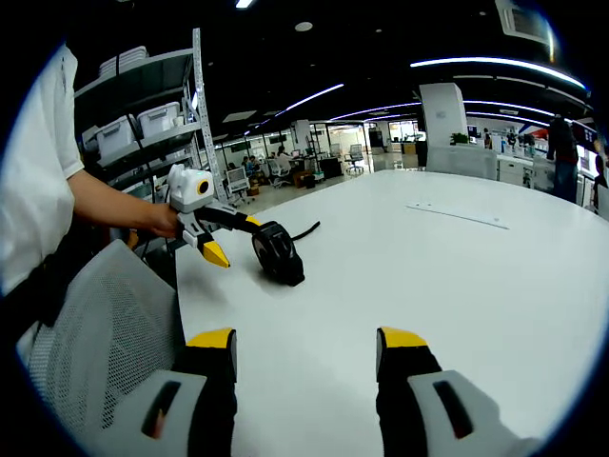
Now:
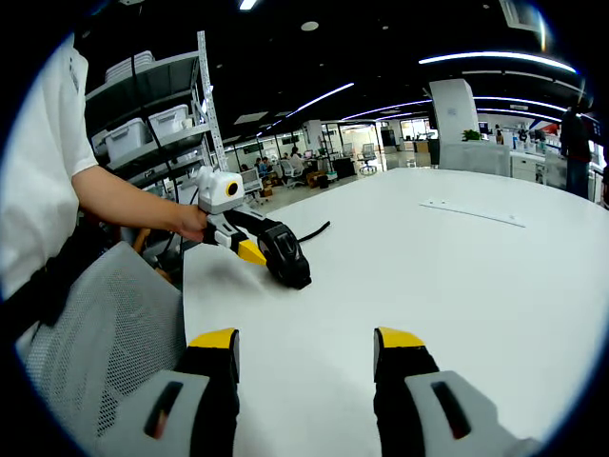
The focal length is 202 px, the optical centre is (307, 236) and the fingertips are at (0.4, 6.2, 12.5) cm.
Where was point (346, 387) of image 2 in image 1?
[343, 387]
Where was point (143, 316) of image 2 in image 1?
[140, 315]
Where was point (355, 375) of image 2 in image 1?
[351, 376]
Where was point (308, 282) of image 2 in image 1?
[301, 279]
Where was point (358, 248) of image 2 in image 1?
[348, 247]
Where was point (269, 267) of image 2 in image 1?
[264, 265]
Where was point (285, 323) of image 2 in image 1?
[282, 319]
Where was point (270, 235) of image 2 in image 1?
[266, 234]
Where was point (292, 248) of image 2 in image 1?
[287, 246]
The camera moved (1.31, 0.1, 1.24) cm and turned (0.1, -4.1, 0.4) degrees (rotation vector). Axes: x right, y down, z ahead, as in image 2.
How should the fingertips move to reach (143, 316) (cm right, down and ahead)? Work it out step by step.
Match in image 1: (140, 315)
Lens distortion: too large to triangulate
Depth ≈ 19.7 cm
Right of the camera ≈ -23.2 cm
Down from the camera ≈ 11.3 cm
From the fingertips = (right, down, depth) - fingertips = (-23.2, 11.3, 19.7) - (0.4, 6.2, 12.5) = (-23.6, 5.1, 7.2) cm
Between the fingers? no
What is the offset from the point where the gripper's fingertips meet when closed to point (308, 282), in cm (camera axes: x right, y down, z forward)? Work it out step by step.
Match in image 1: (301, 279)
Lens distortion: small
With the camera's turn undone = (301, 279) rotated by (-0.1, 4.1, -0.4) degrees = (316, 279)
Shift in x = 316 - 308 = 8 px, too small to triangulate
Depth ≈ 28.3 cm
Right of the camera ≈ 0.1 cm
Down from the camera ≈ 6.6 cm
From the fingertips = (right, down, depth) - fingertips = (0.1, 6.6, 28.3) - (0.4, 6.2, 12.5) = (-0.3, 0.4, 15.8) cm
Between the fingers? no
